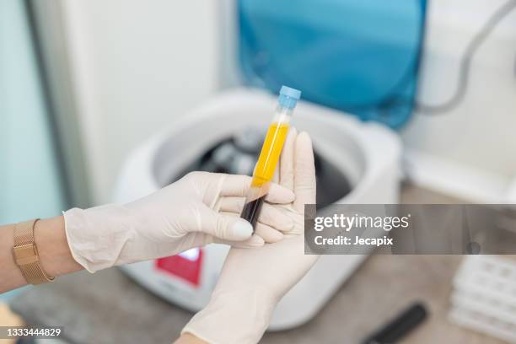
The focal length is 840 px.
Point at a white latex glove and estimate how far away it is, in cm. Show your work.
Location: (172, 221)
Endpoints: (67, 239), (292, 199)
Apparent span = sqrt((292 - 67)^2 + (239 - 199)^2) = 229 px
True span ≈ 20.1 cm
Depth = focal length * true span / apparent span = 840 * 20.1 / 229 = 73.7 cm
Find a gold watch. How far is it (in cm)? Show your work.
Location: (29, 254)
Endpoints: (20, 223), (36, 283)
Apparent span = sqrt((36 - 20)^2 + (283 - 223)^2) = 62 px
True span ≈ 5.6 cm
Depth = focal length * true span / apparent span = 840 * 5.6 / 62 = 75.9 cm
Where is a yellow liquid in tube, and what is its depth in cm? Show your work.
Location: (270, 153)
Endpoints: (257, 186), (282, 123)
Apparent span = sqrt((282 - 257)^2 + (186 - 123)^2) = 68 px
True span ≈ 5.7 cm
Depth = focal length * true span / apparent span = 840 * 5.7 / 68 = 70.4 cm
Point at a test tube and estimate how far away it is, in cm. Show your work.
Location: (269, 153)
Endpoints: (249, 221), (291, 89)
Apparent span = sqrt((291 - 249)^2 + (221 - 89)^2) = 139 px
True span ≈ 11.6 cm
Depth = focal length * true span / apparent span = 840 * 11.6 / 139 = 70.1 cm
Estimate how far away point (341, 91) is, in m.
1.121
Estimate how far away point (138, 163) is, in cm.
97.6
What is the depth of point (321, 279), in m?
0.886
